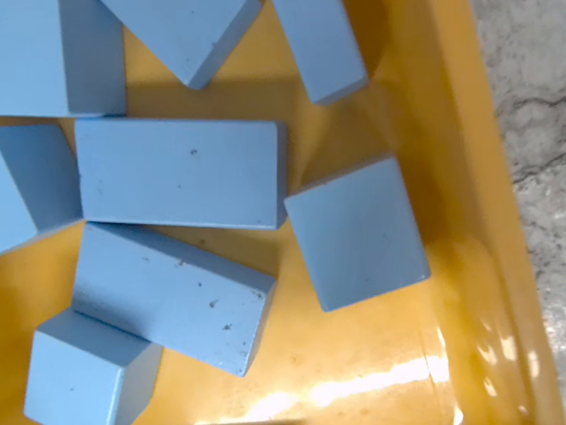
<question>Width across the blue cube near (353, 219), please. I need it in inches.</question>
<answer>roughly 1.2in</answer>
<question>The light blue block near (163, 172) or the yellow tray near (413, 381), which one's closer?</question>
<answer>the light blue block</answer>
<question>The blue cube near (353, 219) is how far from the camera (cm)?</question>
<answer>roughly 12.7cm</answer>
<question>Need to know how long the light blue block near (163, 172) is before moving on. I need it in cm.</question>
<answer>roughly 6.1cm</answer>
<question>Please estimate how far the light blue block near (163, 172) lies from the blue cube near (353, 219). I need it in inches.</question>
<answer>roughly 2.2in</answer>
